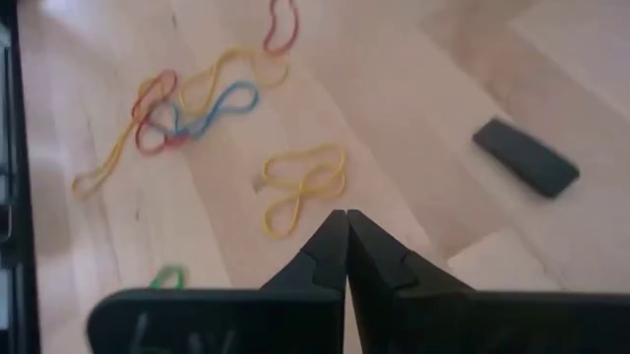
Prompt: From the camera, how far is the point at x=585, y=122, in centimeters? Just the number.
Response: 20

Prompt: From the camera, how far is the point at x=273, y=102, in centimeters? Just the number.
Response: 29

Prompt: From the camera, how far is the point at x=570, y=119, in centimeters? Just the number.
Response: 21

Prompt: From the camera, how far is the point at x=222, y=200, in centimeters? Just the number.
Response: 27

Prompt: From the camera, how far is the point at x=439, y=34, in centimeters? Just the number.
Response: 26

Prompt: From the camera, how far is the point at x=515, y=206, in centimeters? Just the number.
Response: 20

